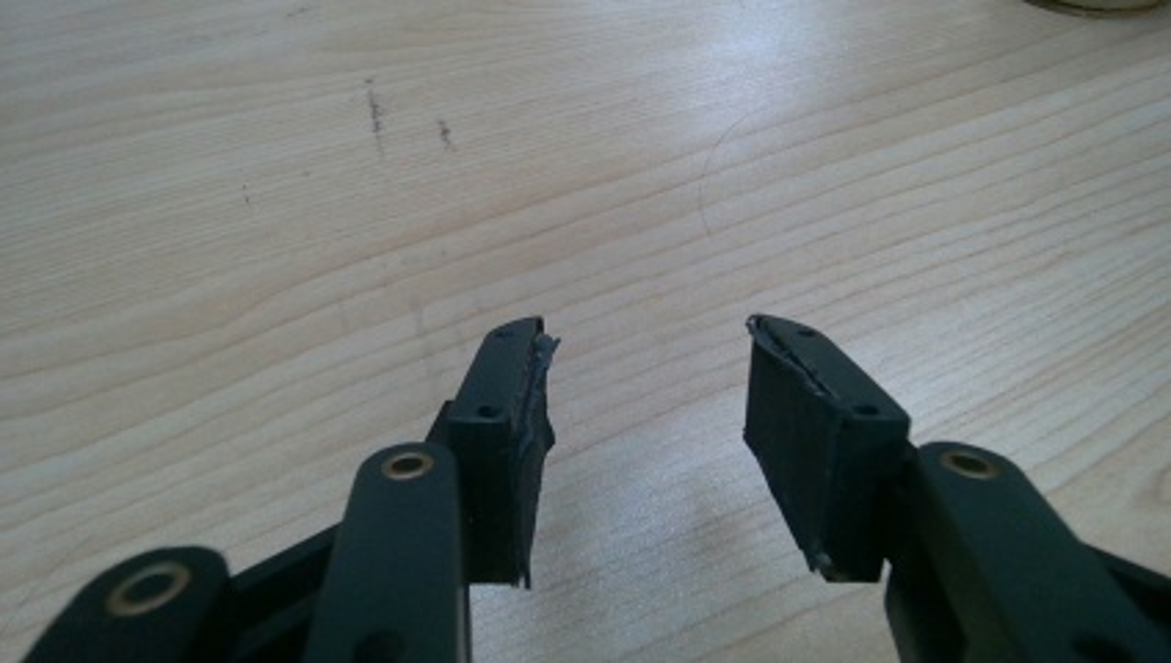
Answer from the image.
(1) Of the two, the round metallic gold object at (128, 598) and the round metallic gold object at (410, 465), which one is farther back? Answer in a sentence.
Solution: Of the round metallic gold object at (128, 598) and the round metallic gold object at (410, 465), the camera is farther from the round metallic gold object at (410, 465).
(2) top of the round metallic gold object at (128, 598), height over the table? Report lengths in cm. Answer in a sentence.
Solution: Measured up from the table, the highest point of the round metallic gold object at (128, 598) is at 6.0 centimeters.
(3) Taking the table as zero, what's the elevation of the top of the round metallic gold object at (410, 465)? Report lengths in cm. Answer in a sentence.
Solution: Measured up from the table, the highest point of the round metallic gold object at (410, 465) is at 4.6 centimeters.
